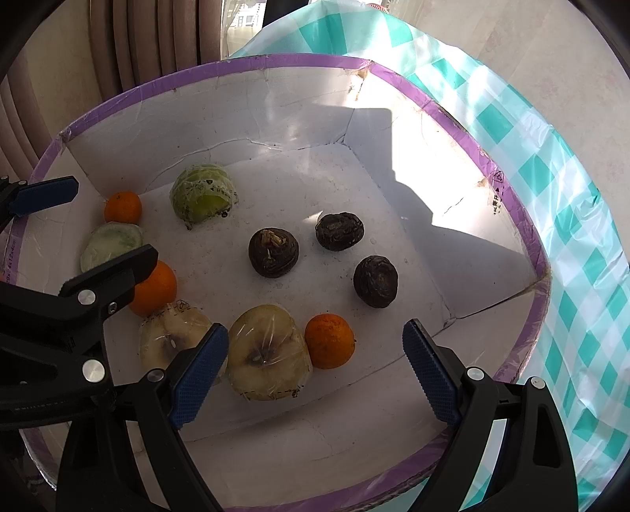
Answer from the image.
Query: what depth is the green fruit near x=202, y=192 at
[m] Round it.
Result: Around 0.18 m
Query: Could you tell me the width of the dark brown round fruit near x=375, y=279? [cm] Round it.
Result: Around 4 cm
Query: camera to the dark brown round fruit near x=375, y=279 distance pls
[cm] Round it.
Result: Around 18 cm
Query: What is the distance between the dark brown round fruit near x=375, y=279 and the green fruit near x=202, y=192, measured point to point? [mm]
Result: Around 153 mm
